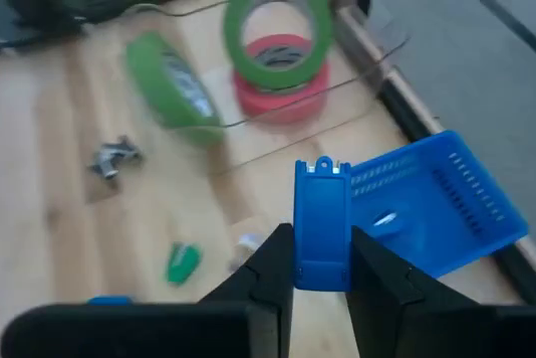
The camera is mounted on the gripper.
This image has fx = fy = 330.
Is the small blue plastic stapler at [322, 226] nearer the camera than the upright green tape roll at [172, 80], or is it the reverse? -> small blue plastic stapler
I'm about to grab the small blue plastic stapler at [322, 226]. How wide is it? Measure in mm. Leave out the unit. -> 17
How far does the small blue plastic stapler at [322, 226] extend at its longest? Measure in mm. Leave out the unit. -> 42
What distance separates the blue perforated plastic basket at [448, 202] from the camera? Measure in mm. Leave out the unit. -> 334
